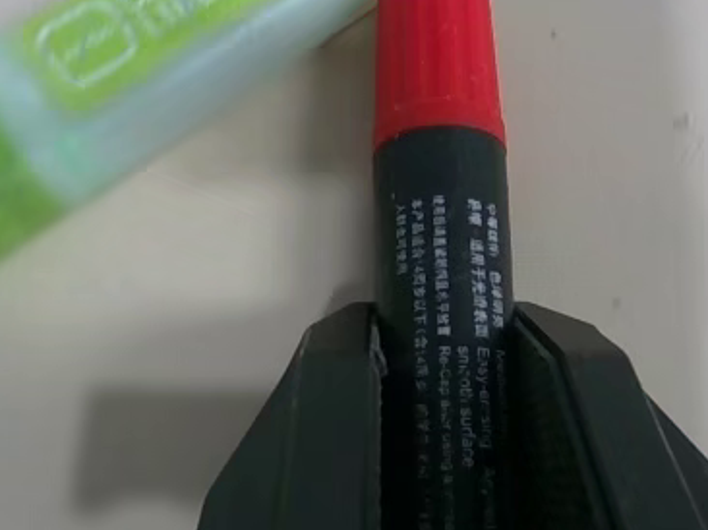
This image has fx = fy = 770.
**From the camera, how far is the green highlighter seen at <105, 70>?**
About 4.0 in.

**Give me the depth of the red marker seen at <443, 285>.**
About 3.6 in.

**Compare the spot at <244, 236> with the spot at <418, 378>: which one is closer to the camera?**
The spot at <418, 378>.

